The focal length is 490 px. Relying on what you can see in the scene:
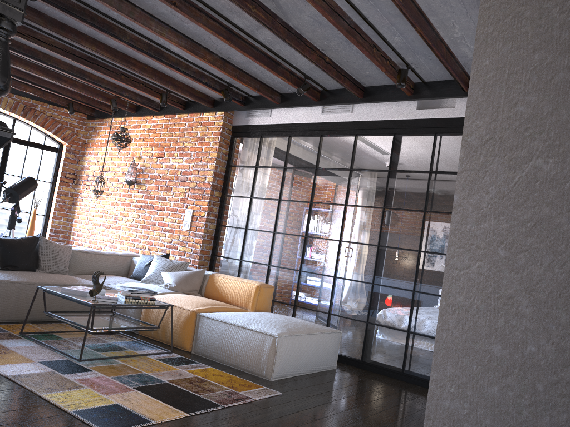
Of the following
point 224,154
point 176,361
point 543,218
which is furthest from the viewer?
point 224,154

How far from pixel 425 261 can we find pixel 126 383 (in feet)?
9.10

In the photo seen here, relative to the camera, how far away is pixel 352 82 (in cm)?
469

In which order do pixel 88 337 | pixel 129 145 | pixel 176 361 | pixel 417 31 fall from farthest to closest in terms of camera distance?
pixel 129 145 → pixel 88 337 → pixel 176 361 → pixel 417 31

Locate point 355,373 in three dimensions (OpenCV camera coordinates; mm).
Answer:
(644, 1424, 4481)

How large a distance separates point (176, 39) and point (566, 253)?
421 centimetres

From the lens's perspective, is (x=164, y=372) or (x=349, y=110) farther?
(x=349, y=110)

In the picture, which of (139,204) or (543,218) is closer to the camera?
(543,218)

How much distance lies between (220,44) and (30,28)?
6.32 feet

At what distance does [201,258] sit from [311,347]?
7.47 ft

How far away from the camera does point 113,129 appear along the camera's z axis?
7.35 metres

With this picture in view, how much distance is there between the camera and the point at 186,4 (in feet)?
12.0

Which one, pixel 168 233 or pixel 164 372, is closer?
pixel 164 372

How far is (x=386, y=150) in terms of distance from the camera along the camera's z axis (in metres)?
4.93

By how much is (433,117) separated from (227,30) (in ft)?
6.75

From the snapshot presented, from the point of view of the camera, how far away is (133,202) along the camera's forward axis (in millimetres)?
6807

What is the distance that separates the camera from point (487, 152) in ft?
2.06

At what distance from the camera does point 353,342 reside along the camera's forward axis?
4813 millimetres

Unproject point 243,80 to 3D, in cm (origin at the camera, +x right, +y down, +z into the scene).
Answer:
(-42, -138, 498)

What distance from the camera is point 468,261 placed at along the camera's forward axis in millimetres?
622

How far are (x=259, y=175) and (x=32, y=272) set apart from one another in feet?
8.56

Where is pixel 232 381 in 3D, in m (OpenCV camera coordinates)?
(-0.37, 1.18, 3.54)

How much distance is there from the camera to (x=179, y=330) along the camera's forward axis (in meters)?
4.29
